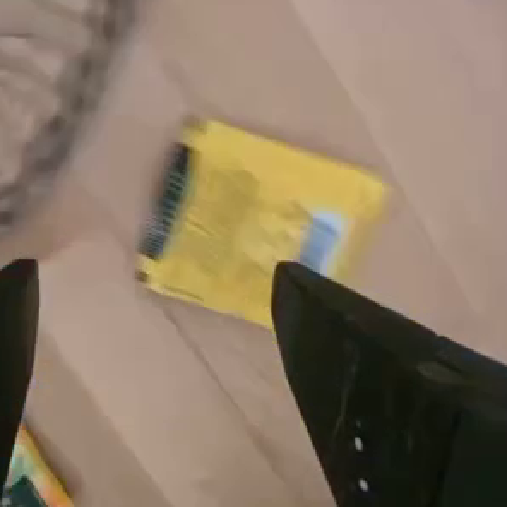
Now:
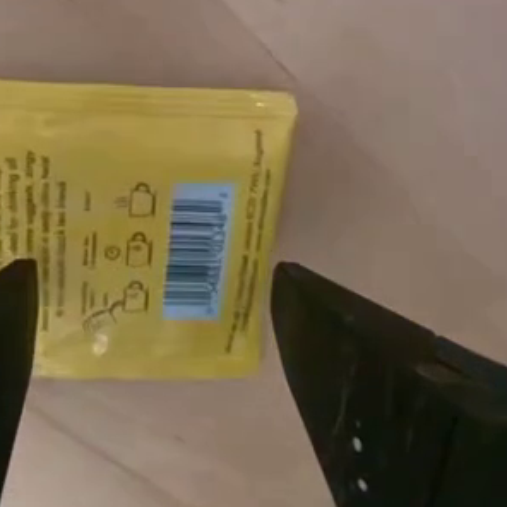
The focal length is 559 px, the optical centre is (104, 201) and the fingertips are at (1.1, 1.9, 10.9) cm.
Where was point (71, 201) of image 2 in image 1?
[255, 202]
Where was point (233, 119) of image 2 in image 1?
[353, 184]
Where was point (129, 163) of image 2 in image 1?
[293, 191]
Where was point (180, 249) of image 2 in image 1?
[306, 246]
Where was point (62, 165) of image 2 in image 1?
[258, 181]
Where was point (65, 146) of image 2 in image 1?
[263, 173]
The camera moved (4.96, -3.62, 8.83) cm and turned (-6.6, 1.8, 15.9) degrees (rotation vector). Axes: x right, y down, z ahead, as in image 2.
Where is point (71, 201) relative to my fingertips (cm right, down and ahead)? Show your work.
In image 1: (255, 202)
Lens distortion: small
Without the rotation = (255, 202) rotated by (6.6, -1.8, -15.9) degrees = (224, 99)
Shift in x = 224 - 71 = 153 px
Pixels from centre = 224 - 104 = 120 px
Depth = (focal length * move right - pixels from centre * move ahead) / shift = (559 * 4.96 - 120 * 8.83) / 153 = (2772.64 - 1059.6) / 153 = 1713.04 / 153 = 11.2 cm
Right of the camera = (x - centre x) * depth / focal length = (71 - 104) * 11.2 / 559 = -0.7 cm
Down from the camera = (y - centre y) * depth / focal length = (201 - 201) * 11.2 / 559 = 0.0 cm
From the fingertips = (right, down, depth) - fingertips = (-0.7, 0.0, 11.2) - (1.1, 1.9, 10.9) = (-1.8, -1.9, 0.3) cm
Between the fingers? maybe
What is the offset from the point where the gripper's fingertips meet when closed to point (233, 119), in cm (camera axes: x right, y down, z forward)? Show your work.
In image 1: (353, 184)
Lens distortion: small
Without the rotation = (353, 184) rotated by (6.6, -1.8, -15.9) degrees = (313, 55)
Shift in x = 313 - 233 = 80 px
Pixels from centre = 313 - 104 = 209 px
Depth = (focal length * move right - pixels from centre * move ahead) / shift = (559 * 4.96 - 209 * 8.83) / 80 = (2772.64 - 1845.47) / 80 = 927.17 / 80 = 11.6 cm
Right of the camera = (x - centre x) * depth / focal length = (233 - 104) * 11.6 / 559 = 2.7 cm
Down from the camera = (y - centre y) * depth / focal length = (119 - 201) * 11.6 / 559 = -1.7 cm
From the fingertips = (right, down, depth) - fingertips = (2.7, -1.7, 11.6) - (1.1, 1.9, 10.9) = (1.6, -3.6, 0.7) cm
Between the fingers? no
